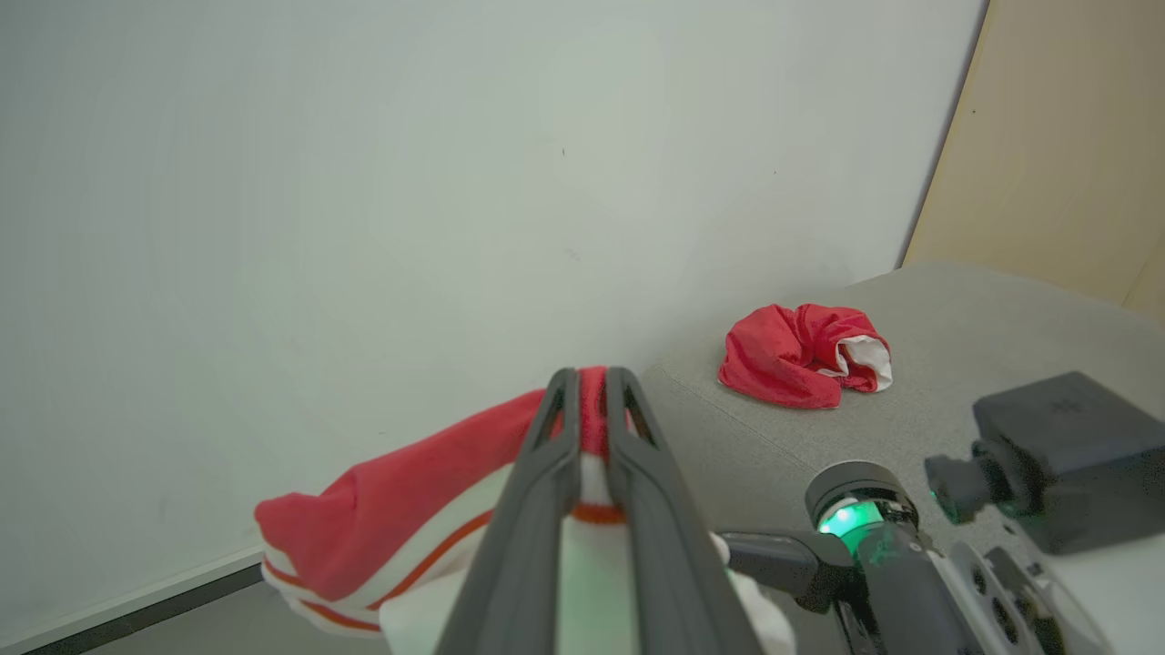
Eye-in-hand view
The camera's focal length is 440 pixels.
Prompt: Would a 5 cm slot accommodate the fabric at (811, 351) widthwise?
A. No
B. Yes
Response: A

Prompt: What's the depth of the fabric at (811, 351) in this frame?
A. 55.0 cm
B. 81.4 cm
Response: A

